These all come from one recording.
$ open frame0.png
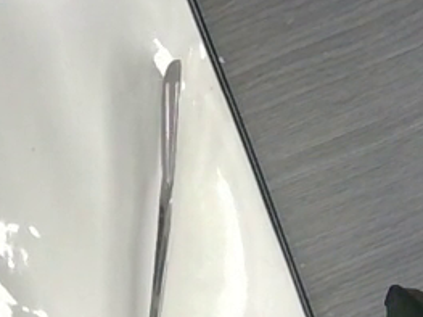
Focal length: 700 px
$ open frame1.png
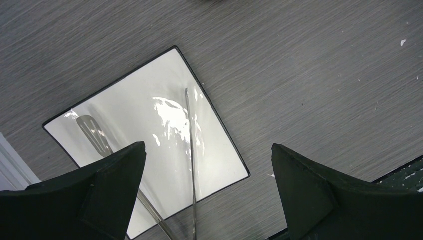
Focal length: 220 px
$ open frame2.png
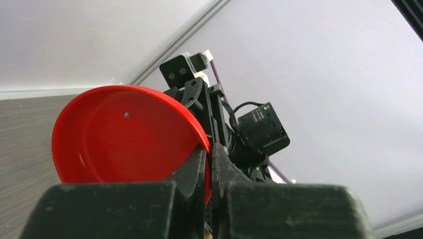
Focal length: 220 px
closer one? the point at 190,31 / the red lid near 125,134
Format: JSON {"answer": "red lid near 125,134"}
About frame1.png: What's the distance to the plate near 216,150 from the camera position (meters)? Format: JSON {"answer_m": 0.32}
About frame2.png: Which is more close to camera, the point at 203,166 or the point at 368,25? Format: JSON {"answer": "point at 203,166"}
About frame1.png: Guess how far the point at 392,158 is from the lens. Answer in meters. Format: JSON {"answer_m": 0.36}
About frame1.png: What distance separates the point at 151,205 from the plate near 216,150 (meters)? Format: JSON {"answer_m": 0.13}
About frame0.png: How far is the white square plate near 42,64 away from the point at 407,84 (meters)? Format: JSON {"answer_m": 0.17}
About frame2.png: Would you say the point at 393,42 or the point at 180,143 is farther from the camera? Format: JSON {"answer": "point at 393,42"}
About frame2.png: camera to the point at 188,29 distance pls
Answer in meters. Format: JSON {"answer_m": 0.82}
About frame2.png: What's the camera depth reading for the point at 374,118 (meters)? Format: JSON {"answer_m": 0.70}
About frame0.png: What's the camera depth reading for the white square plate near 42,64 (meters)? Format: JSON {"answer_m": 0.30}
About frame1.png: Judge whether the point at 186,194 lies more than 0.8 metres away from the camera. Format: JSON {"answer": false}
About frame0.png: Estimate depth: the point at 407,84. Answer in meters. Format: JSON {"answer_m": 0.34}
